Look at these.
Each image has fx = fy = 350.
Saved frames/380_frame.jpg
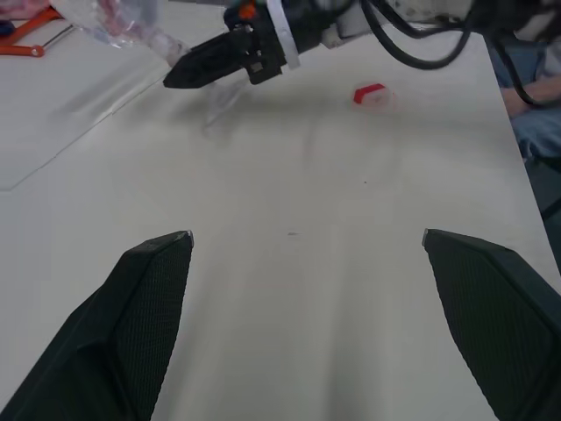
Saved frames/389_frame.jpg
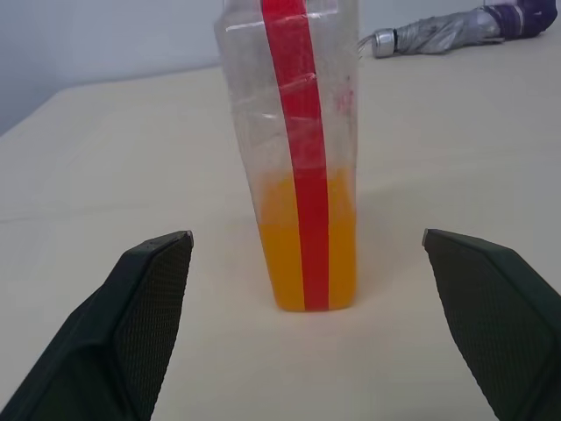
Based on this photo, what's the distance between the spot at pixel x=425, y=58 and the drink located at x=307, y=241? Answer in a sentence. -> My estimate is 42.3 cm.
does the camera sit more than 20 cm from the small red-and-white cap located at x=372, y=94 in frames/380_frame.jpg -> Yes.
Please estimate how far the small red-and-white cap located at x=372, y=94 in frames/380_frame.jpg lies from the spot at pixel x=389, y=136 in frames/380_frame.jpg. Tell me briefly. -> Roughly 7.3 cm.
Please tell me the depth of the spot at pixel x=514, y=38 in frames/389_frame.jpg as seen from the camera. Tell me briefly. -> 46.5 cm.
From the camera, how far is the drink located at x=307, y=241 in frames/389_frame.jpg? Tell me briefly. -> 14.7 cm from the camera.
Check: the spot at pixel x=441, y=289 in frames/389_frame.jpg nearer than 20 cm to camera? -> Yes.
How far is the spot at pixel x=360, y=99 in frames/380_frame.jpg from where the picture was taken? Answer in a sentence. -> I'd say 35.1 cm.
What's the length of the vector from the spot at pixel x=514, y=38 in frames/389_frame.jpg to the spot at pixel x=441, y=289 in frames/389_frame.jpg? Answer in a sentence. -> They're about 52.9 cm apart.
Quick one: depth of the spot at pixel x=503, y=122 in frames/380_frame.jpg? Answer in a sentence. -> It's about 33.2 cm away.
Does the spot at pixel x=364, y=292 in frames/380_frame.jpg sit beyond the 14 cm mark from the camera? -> Yes.
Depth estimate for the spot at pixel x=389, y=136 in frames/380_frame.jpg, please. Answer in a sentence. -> I'd say 30.9 cm.
